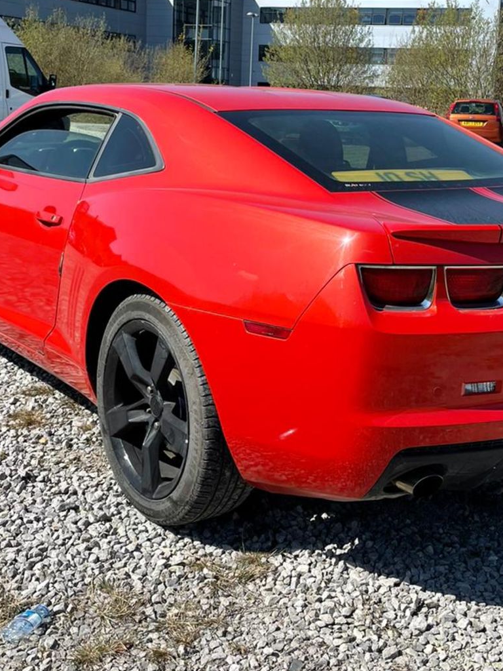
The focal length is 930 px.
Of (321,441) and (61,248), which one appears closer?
(321,441)

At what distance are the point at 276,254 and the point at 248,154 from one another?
0.57m

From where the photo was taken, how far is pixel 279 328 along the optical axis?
2.59 metres

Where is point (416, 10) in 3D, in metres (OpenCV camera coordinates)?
(12.32, -24.29, 67.71)

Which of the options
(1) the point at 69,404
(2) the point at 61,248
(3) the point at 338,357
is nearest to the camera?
(3) the point at 338,357

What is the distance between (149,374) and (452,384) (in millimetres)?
1083

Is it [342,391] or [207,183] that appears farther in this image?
[207,183]

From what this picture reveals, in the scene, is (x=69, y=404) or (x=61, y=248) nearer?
(x=61, y=248)

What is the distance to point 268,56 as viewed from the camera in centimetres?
4939

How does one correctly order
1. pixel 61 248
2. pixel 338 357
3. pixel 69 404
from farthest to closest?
1. pixel 69 404
2. pixel 61 248
3. pixel 338 357

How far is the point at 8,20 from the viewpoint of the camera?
170ft

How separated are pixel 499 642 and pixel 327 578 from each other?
1.83 ft

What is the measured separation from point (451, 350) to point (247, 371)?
59cm

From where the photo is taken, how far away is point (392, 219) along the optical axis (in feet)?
8.35

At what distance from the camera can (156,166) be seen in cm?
328

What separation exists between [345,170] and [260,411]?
2.90 feet

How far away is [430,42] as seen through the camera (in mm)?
38420

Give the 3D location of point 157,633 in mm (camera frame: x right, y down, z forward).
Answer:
(-255, 810, 2654)

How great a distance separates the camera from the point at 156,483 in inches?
125

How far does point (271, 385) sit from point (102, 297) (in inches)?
38.0

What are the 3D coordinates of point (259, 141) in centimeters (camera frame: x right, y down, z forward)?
(2, -65, 310)

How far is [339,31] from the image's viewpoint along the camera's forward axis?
4729cm

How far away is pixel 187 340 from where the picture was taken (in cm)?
292
